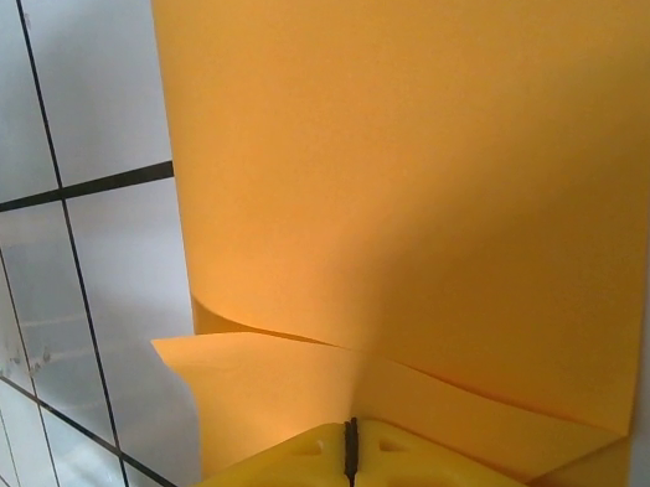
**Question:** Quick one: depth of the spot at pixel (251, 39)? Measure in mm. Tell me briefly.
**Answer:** I'd say 93 mm.

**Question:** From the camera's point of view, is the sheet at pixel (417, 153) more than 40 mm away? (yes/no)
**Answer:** Yes.

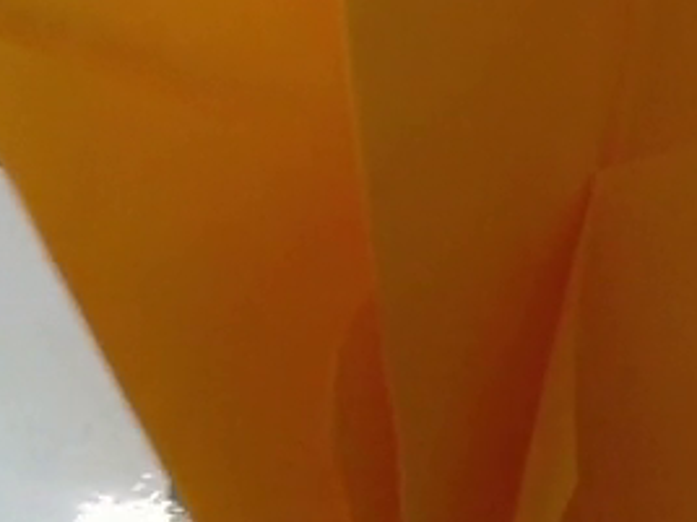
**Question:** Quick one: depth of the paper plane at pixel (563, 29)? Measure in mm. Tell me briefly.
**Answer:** I'd say 109 mm.

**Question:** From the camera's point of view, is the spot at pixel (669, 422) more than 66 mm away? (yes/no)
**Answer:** Yes.

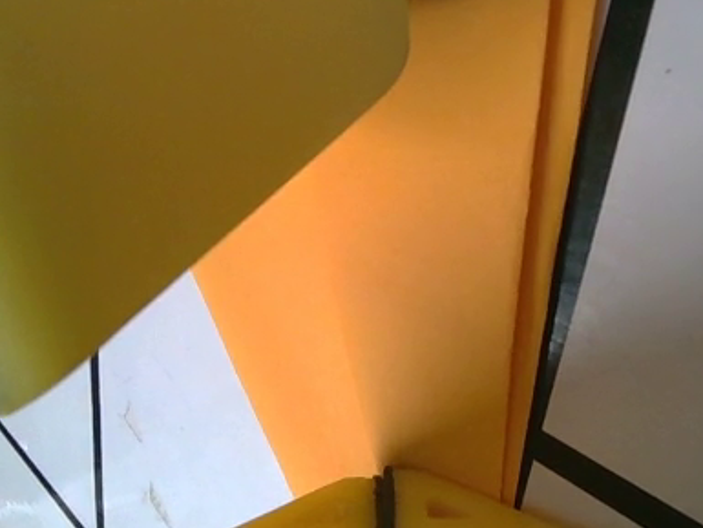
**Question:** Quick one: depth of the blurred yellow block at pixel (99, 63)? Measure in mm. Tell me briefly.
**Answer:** I'd say 40 mm.

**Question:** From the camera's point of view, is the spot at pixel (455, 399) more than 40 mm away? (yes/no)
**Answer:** Yes.

